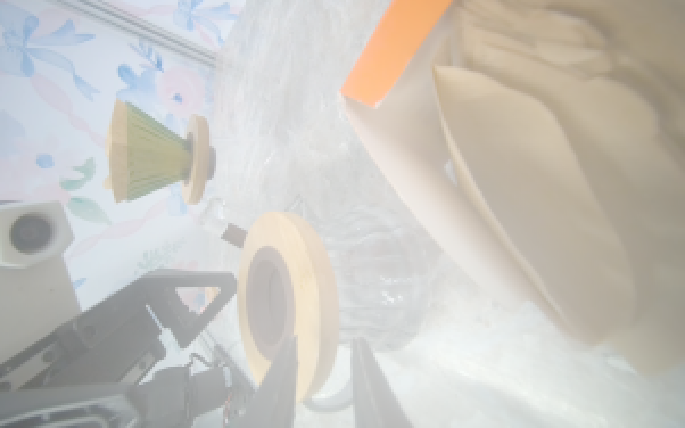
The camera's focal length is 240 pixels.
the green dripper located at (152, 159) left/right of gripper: left
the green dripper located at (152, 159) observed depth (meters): 0.24
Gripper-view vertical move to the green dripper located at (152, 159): up
